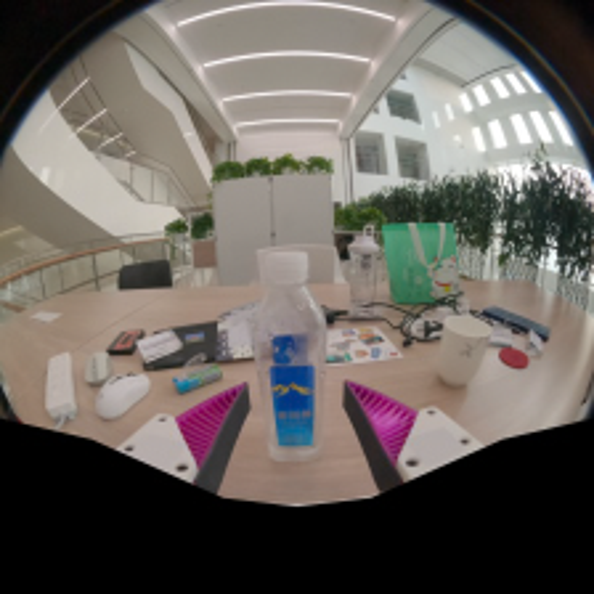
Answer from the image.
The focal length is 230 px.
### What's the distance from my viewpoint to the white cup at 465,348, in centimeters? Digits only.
25.7

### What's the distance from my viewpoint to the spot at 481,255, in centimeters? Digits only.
231.0

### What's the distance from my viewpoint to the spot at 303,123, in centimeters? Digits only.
670.8

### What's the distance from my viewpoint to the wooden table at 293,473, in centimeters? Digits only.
18.1

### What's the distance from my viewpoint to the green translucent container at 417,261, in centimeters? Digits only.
63.5

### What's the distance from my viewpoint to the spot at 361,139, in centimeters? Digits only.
637.9

